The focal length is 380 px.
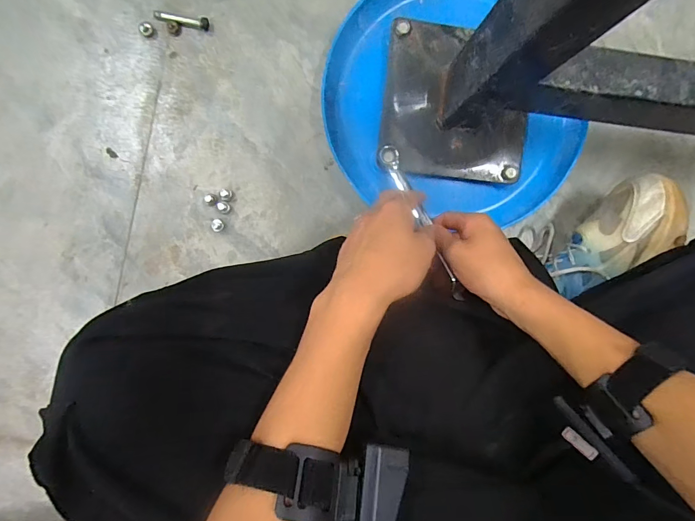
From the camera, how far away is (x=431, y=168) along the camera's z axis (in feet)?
1.395

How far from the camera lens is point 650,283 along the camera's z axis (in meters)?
0.337

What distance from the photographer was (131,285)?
43.8 cm

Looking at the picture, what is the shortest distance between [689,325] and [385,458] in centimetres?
26.9

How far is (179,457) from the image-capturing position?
22.5cm

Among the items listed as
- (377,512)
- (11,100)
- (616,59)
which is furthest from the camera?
(11,100)

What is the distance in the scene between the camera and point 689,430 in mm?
218

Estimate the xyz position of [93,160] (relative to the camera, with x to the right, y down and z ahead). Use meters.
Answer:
(-0.288, -0.114, 0.426)

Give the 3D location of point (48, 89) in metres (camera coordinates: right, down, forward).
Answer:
(-0.335, -0.192, 0.420)

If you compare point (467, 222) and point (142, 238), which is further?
point (142, 238)

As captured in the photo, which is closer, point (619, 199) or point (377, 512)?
point (377, 512)

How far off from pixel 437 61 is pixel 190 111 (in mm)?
283

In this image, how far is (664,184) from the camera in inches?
14.71

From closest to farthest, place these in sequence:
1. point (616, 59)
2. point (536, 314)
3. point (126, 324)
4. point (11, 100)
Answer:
point (126, 324)
point (536, 314)
point (616, 59)
point (11, 100)

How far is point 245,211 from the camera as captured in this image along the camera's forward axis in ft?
1.439

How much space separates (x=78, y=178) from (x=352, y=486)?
431 millimetres

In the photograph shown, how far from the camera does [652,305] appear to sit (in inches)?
12.92

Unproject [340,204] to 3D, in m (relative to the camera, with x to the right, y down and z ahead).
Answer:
(-0.009, -0.065, 0.442)

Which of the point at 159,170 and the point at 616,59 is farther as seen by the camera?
the point at 159,170

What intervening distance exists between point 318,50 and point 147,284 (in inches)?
13.17

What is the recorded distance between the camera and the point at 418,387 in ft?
1.073

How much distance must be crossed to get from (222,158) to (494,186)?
0.315m

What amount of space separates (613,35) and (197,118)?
1.650 ft
